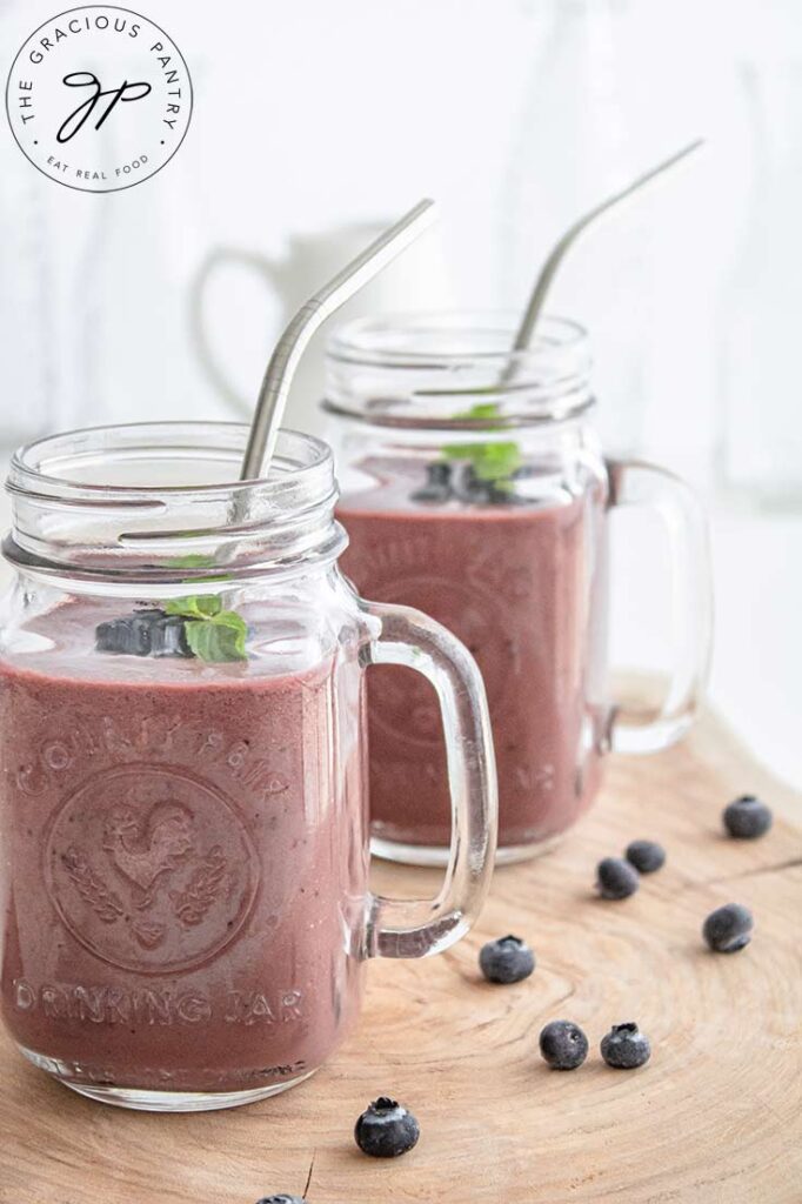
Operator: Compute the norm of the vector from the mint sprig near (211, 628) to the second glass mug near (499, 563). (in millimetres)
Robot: 126 millimetres
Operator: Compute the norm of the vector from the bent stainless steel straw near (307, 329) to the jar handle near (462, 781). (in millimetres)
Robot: 103 millimetres
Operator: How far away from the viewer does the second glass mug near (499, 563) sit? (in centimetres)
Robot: 65.3 centimetres
